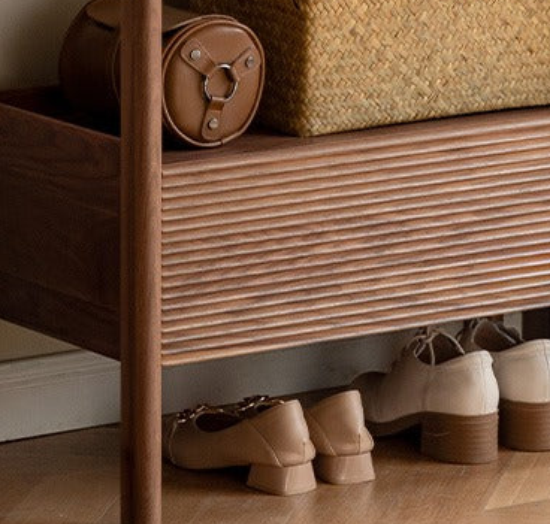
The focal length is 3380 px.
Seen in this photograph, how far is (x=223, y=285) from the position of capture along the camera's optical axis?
12.3 feet

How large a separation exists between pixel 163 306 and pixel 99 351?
136 millimetres

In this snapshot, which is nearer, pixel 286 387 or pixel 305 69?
pixel 305 69

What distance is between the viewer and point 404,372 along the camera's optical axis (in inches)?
167

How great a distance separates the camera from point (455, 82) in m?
4.05

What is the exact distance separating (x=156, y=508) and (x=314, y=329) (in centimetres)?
28

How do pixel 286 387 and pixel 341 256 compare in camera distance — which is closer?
pixel 341 256

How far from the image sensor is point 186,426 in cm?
416

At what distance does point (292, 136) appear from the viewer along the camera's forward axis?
3.93 meters

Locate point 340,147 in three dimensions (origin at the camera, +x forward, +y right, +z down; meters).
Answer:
(3.82, 0.07, -0.13)

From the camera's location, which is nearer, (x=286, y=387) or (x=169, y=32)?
(x=169, y=32)

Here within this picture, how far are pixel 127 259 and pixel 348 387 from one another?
3.32 ft

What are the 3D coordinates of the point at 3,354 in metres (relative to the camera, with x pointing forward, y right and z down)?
(4.35, -0.35, 0.12)

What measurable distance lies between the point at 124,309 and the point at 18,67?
659 mm

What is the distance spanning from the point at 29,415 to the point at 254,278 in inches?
26.2

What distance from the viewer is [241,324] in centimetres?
379

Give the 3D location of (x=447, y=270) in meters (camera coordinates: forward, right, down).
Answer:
(3.97, 0.20, 0.01)

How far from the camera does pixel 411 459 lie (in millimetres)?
4220

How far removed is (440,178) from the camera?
12.9 ft

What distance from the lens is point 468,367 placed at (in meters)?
4.14

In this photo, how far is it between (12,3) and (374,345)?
0.84m
